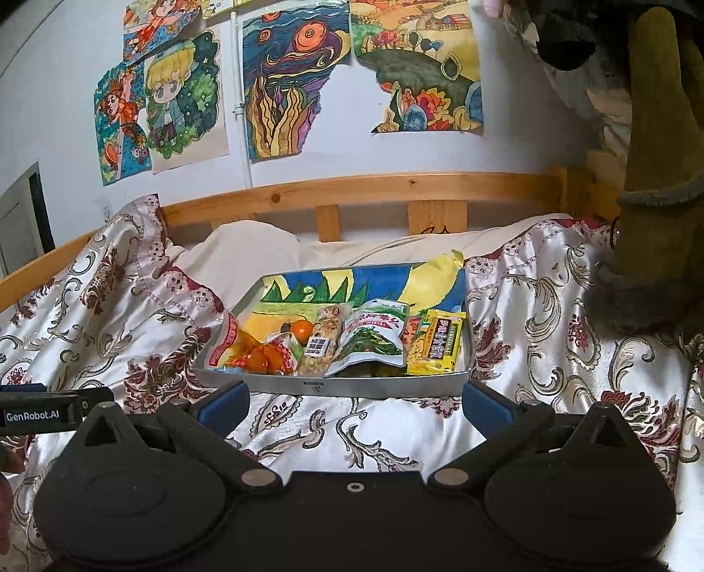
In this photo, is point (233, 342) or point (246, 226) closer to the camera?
point (233, 342)

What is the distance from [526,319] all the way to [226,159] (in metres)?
0.722

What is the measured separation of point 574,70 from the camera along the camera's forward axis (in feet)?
1.008

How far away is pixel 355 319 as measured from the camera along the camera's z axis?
16.35 inches

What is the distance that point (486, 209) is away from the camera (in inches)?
24.05

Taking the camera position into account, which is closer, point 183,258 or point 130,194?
point 183,258

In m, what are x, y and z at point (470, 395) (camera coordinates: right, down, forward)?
(0.045, 0.036, 0.120)

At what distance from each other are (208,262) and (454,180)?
0.515 metres

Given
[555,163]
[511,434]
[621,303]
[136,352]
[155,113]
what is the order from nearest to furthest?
1. [511,434]
2. [621,303]
3. [136,352]
4. [555,163]
5. [155,113]

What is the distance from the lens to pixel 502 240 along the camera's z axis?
1.722 ft

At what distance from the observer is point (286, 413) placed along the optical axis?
348 millimetres

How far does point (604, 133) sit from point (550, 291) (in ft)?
0.901

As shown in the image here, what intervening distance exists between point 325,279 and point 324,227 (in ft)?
0.527

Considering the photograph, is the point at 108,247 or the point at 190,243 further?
the point at 190,243

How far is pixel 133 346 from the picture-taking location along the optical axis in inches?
16.55

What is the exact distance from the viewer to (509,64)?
1.647 ft

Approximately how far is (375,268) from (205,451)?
49.8cm

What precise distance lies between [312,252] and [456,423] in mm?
461

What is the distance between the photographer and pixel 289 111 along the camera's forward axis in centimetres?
63.2

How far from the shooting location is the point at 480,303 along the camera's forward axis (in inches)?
17.81

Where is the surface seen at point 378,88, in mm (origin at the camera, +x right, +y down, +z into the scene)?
(47, -455, 587)

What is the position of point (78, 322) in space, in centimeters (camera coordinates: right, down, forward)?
(-44.5, 3.0, 39.0)

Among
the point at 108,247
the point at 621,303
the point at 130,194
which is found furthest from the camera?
the point at 130,194
